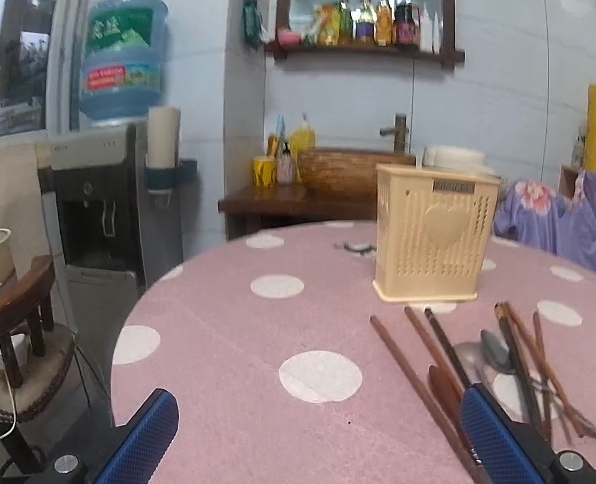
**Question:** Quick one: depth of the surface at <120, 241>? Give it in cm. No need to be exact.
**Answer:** About 91 cm from the camera.

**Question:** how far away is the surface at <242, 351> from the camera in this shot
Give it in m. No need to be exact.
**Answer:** 0.30 m.

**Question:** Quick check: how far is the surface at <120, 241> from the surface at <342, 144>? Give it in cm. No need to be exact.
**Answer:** My estimate is 89 cm.

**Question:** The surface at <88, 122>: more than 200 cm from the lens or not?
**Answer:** no

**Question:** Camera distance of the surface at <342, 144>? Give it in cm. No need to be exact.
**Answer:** About 136 cm from the camera.

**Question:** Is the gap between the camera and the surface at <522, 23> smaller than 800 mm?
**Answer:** no

